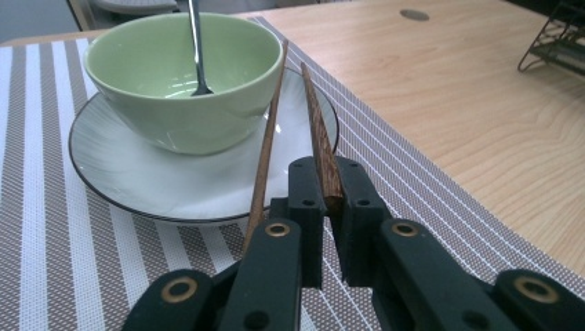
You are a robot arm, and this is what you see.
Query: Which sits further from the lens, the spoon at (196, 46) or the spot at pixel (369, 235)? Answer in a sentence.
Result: Between the spot at pixel (369, 235) and the spoon at (196, 46), the greater distance from the camera belongs to the spoon at (196, 46).
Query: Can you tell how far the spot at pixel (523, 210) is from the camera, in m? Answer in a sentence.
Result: From where the picture was taken, the spot at pixel (523, 210) is about 0.219 m away.
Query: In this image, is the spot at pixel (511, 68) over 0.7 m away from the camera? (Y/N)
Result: N
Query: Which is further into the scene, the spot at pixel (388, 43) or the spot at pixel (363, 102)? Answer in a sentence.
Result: Measured from the camera, the farther of the spot at pixel (388, 43) and the spot at pixel (363, 102) is the spot at pixel (388, 43).
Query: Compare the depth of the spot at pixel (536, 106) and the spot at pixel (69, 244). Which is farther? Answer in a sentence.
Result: In this photo, of the spot at pixel (536, 106) and the spot at pixel (69, 244), the more distant one is the spot at pixel (536, 106).
